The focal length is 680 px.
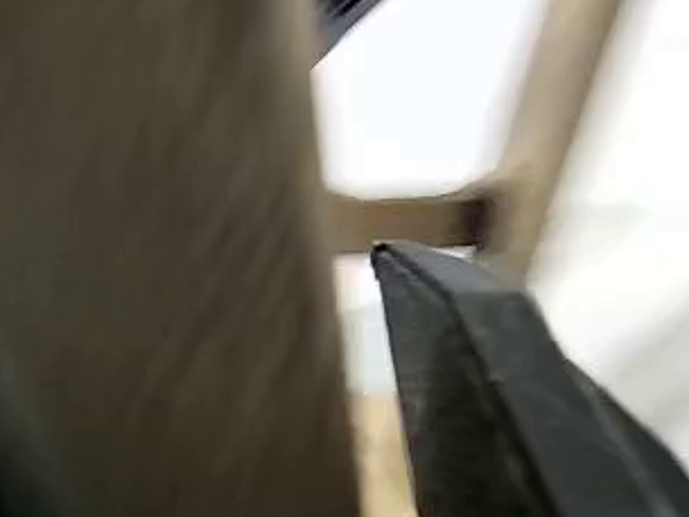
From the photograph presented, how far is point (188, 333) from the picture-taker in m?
0.06

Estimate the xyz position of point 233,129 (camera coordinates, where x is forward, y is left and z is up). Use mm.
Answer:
(58, 10, 11)

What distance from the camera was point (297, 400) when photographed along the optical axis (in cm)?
6.9

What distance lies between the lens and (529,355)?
69mm

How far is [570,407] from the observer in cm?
6.5

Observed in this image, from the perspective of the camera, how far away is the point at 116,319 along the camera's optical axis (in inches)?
2.37

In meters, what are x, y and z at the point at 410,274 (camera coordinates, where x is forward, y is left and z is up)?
(0.084, -0.008, -0.002)

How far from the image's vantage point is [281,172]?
0.202ft

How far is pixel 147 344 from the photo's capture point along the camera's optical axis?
2.44 inches

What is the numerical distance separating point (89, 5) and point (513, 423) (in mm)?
50

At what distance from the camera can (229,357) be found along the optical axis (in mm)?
65

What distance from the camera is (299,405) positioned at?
0.07m

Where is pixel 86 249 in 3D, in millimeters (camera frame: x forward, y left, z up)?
(57, 22, 1)
